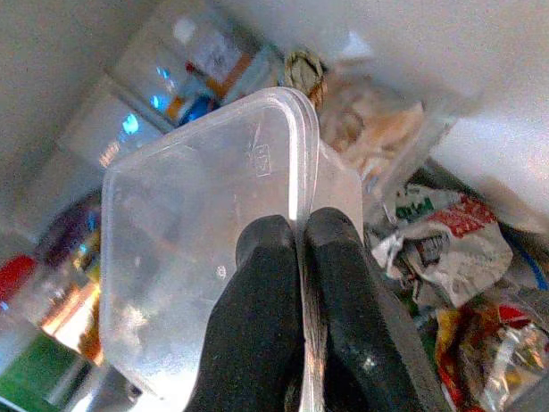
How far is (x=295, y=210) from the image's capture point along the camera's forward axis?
101 mm

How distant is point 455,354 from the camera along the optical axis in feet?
1.140

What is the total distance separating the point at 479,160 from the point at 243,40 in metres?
0.307

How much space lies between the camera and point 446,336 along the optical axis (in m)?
0.348

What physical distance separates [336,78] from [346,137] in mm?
97

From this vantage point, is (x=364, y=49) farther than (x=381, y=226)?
No

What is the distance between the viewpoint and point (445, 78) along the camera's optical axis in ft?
0.689

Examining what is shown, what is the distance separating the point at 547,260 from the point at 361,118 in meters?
0.216

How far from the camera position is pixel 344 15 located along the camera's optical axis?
242 millimetres

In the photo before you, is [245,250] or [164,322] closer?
[245,250]

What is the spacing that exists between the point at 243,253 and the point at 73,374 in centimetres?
33.9

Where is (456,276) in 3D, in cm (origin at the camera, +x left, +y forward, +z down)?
(-15.5, 30.8, 6.0)

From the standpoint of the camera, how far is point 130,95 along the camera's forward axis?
0.485 m

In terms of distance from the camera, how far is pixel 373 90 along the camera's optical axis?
10.50 inches

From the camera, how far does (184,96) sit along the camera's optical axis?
0.467 metres

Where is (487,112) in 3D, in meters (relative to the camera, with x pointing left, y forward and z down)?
(-0.123, 0.208, -0.054)

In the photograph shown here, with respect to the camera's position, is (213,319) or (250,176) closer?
(213,319)

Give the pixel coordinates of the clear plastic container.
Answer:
[208,244]
